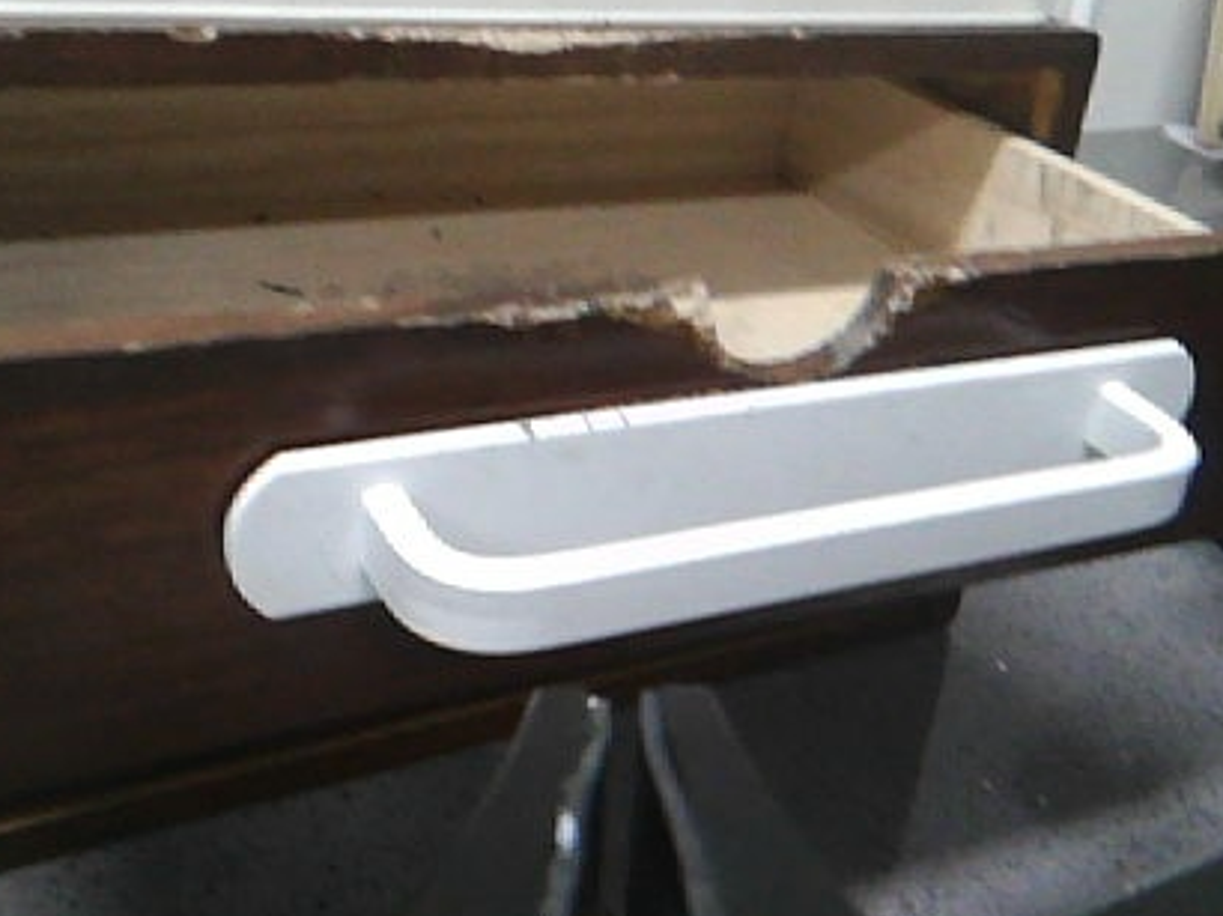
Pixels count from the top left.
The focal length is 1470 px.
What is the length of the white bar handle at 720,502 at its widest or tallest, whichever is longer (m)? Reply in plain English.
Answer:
In real life, the white bar handle at 720,502 is about 0.181 m long.
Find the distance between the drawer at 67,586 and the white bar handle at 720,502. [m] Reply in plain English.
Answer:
Taking depth into account, the drawer at 67,586 and the white bar handle at 720,502 are 0.108 m apart.
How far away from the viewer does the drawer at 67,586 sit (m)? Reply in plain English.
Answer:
The drawer at 67,586 sits 0.226 m from the camera.
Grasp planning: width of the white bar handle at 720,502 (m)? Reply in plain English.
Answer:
The physical width of the white bar handle at 720,502 comes out to 0.038 m.
